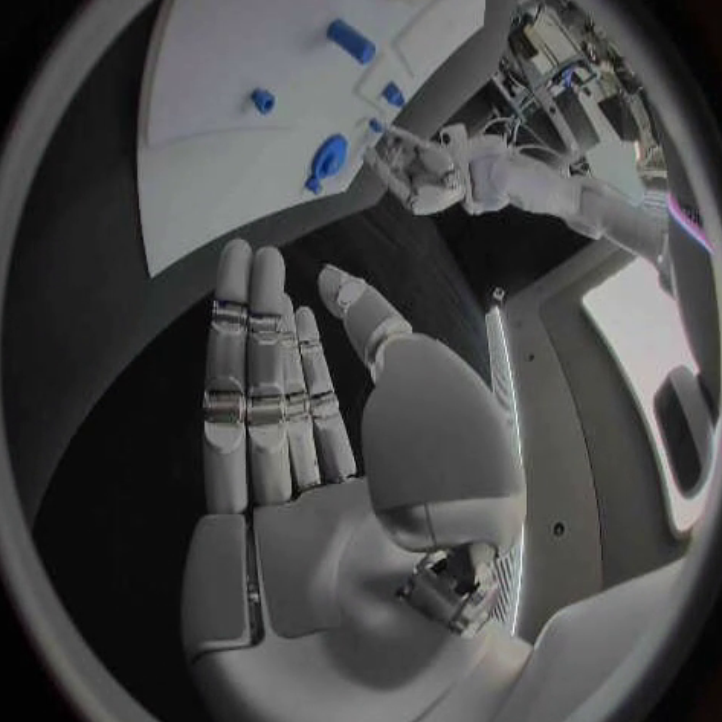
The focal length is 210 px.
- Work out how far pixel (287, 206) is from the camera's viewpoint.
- Around 0.9 ft
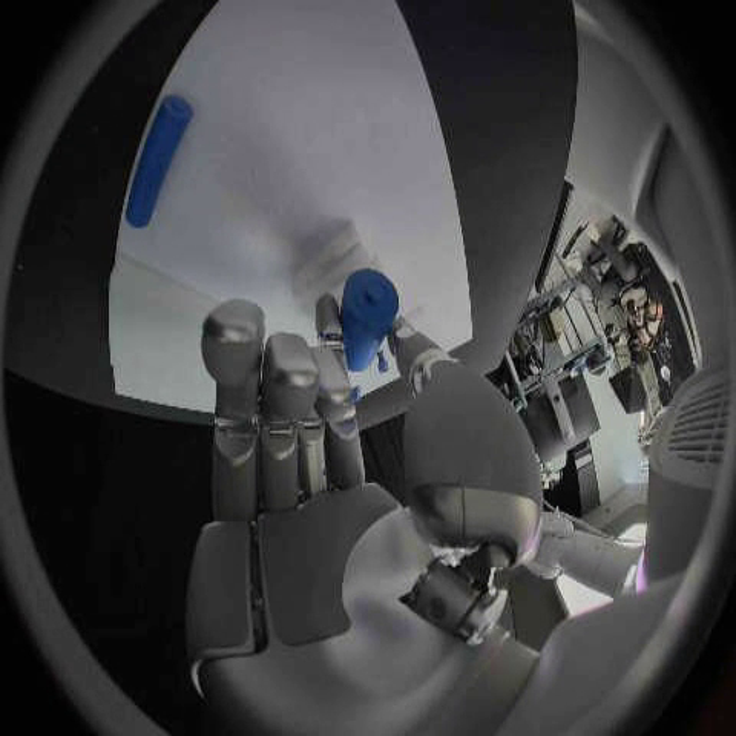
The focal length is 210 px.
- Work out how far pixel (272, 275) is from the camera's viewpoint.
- Around 0.4 ft
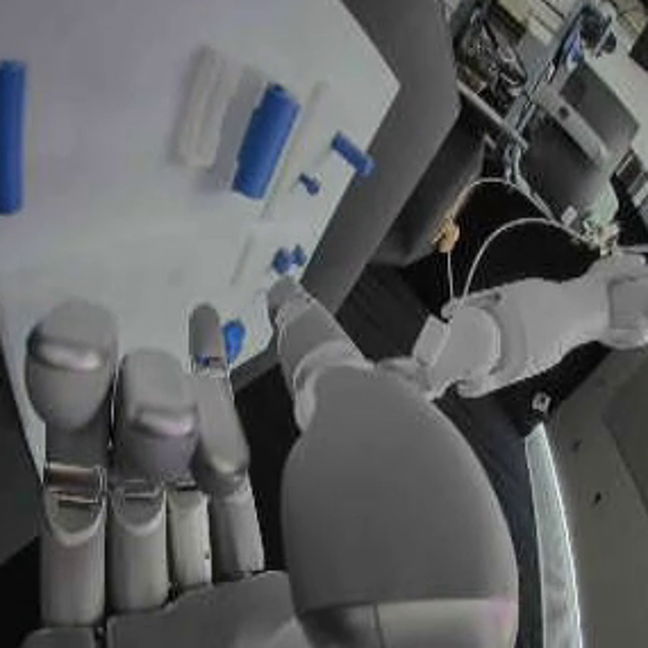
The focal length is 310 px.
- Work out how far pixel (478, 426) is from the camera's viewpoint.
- Around 6.9 ft
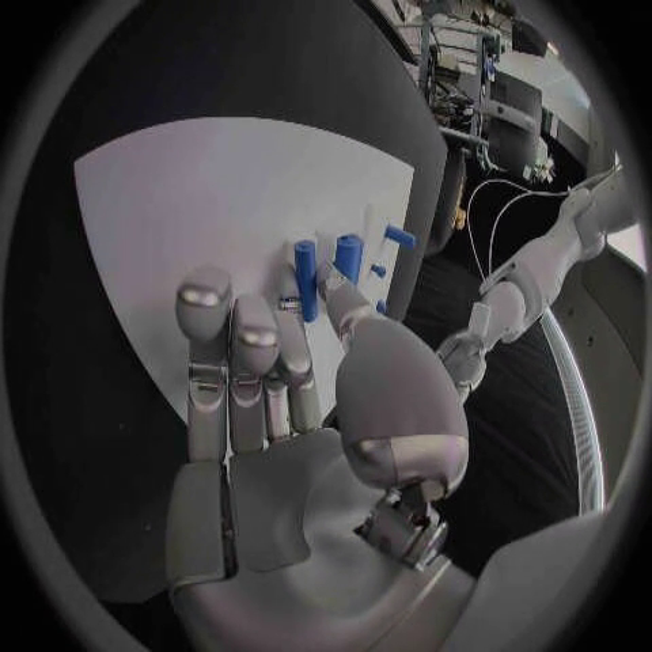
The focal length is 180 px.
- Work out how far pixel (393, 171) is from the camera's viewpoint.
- Around 0.7 ft
